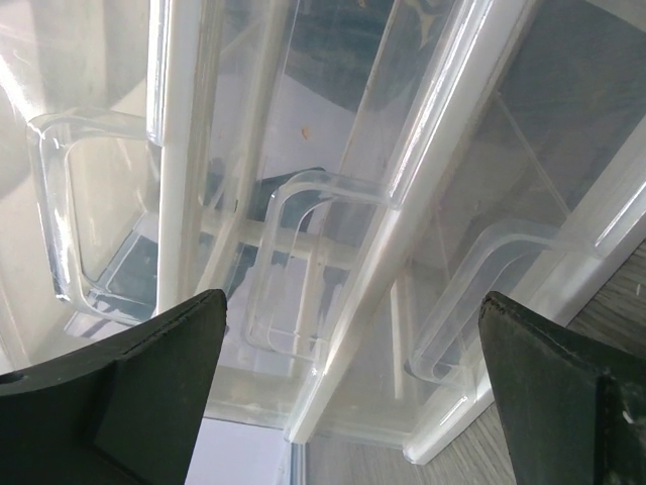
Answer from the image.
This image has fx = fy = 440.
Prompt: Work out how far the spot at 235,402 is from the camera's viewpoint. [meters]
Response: 0.195 meters.

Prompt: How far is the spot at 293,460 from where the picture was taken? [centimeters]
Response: 65.2 centimeters.

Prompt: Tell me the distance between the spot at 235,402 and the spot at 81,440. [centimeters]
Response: 12.5 centimeters.

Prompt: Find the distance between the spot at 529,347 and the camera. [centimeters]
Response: 10.2 centimeters.

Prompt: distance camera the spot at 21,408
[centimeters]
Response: 6.3 centimeters.

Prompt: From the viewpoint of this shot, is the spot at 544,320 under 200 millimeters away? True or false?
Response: True.

